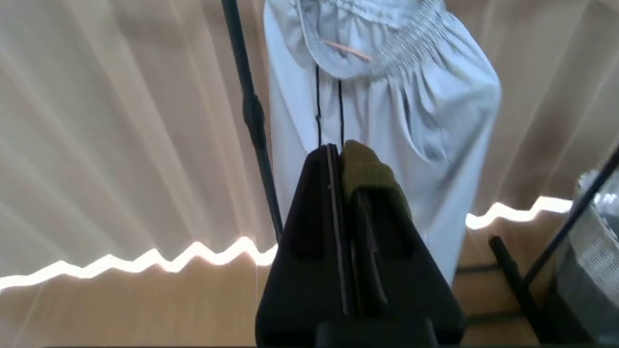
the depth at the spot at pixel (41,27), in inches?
25.4 in

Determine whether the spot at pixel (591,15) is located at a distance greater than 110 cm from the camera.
no

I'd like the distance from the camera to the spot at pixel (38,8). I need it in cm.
62.2 cm

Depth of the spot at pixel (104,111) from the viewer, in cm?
79.1 cm

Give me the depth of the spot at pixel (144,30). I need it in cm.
66.1 cm

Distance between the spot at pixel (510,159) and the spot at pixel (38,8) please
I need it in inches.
48.9 in

